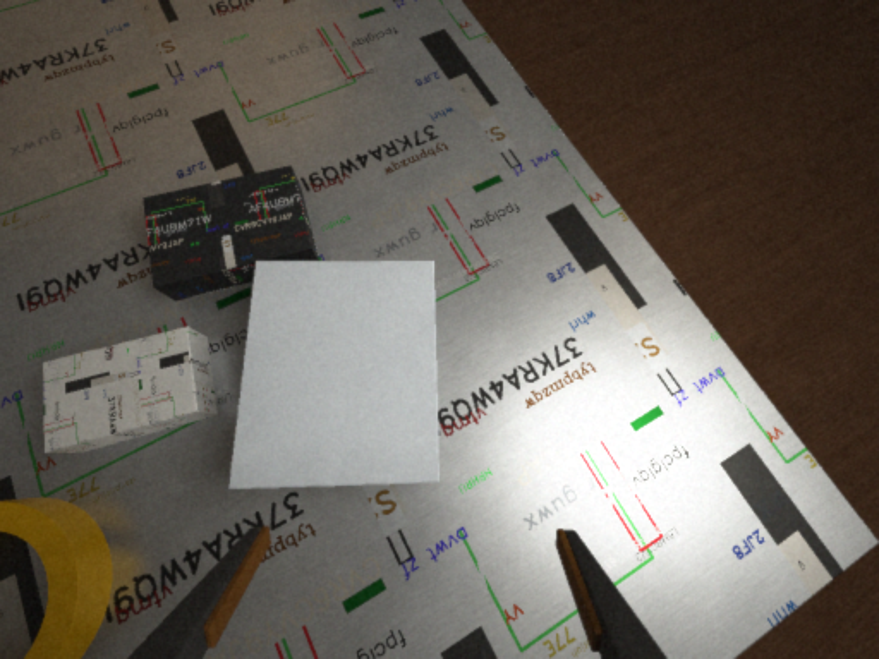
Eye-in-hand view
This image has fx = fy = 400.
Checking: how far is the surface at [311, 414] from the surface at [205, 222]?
15.7 cm
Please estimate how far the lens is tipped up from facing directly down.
17°
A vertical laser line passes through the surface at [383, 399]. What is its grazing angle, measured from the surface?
90°
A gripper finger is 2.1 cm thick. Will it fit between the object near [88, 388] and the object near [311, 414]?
yep
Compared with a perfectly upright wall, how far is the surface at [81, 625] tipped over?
0°
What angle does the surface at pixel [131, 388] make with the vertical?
90°
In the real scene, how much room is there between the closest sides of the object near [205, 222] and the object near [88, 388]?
3.2 cm
